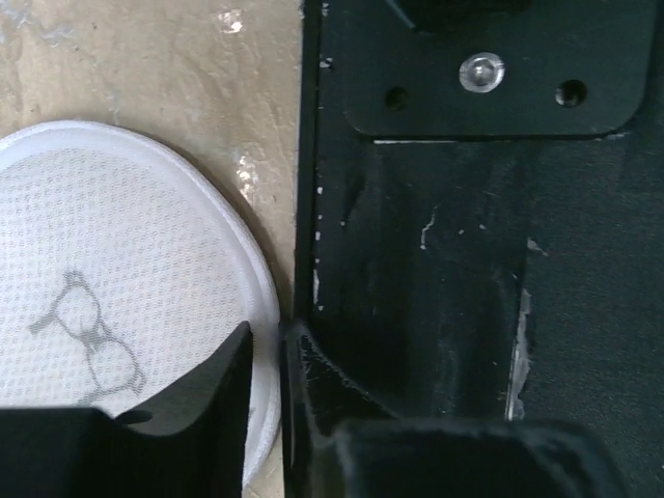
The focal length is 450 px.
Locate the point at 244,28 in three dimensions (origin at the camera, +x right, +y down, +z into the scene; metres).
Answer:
(-0.028, -0.069, 0.138)

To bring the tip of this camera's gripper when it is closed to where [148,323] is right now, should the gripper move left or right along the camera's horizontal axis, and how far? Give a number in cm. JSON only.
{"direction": "left", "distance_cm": 4.8}

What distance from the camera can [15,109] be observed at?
0.166 metres

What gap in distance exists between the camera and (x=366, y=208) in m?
0.134

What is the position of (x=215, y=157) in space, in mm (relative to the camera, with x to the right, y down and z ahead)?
(-39, -31, 147)

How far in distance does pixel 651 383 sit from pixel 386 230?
76 mm

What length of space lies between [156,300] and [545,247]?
127 millimetres

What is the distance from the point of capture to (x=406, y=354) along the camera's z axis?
13.5cm

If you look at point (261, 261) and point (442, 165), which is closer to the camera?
point (442, 165)

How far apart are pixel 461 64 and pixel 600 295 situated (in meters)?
0.068

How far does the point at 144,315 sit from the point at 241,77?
91 mm

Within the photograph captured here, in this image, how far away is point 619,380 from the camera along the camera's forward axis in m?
0.119

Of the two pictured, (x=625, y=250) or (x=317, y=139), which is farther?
(x=317, y=139)

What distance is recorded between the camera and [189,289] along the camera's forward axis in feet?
0.507

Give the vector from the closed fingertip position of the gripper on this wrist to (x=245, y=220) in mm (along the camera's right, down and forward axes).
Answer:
(-9, -36, 0)

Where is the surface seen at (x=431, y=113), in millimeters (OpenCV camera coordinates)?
(26, -36, 120)

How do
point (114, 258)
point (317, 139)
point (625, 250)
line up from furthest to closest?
point (114, 258) > point (317, 139) > point (625, 250)

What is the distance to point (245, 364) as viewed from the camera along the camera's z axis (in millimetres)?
119

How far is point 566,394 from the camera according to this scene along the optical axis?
12.3 cm

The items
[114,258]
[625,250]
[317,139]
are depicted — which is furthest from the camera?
[114,258]

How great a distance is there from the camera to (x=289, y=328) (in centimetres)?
14.2

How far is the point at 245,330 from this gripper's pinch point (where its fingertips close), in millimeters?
15

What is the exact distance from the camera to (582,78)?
110 millimetres

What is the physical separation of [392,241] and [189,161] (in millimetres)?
74

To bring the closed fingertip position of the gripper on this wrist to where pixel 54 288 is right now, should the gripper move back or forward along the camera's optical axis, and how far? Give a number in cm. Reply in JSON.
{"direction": "forward", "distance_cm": 2.0}
